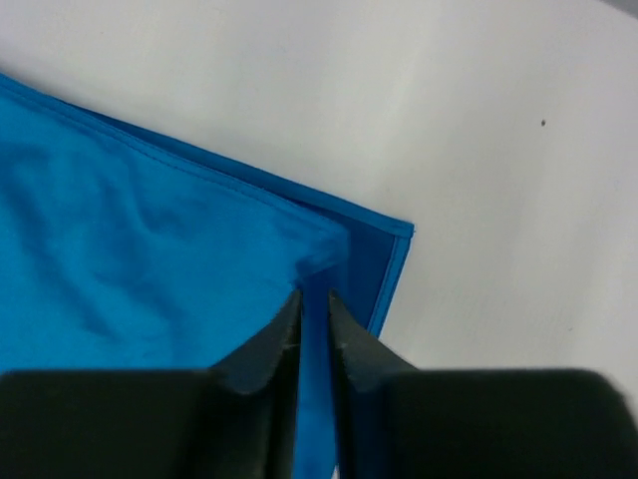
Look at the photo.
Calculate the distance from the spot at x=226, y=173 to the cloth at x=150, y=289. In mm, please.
72 millimetres
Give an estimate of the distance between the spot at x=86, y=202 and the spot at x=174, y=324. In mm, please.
77 millimetres
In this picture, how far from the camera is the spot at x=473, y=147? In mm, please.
222 millimetres
